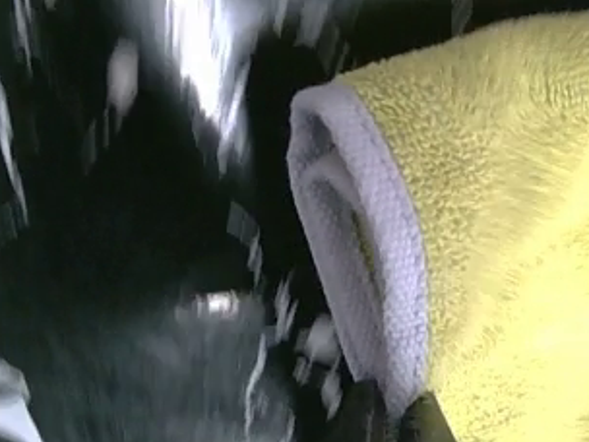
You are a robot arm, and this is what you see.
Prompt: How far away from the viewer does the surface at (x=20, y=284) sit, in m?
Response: about 0.148 metres

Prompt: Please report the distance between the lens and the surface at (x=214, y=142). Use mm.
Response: about 148 millimetres

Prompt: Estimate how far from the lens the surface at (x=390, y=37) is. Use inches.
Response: about 5.9 inches

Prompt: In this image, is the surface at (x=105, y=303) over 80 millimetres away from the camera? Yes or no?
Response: yes

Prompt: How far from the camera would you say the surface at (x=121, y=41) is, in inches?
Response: about 5.4 inches

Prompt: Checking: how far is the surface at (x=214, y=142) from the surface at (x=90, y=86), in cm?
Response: about 2.3 centimetres

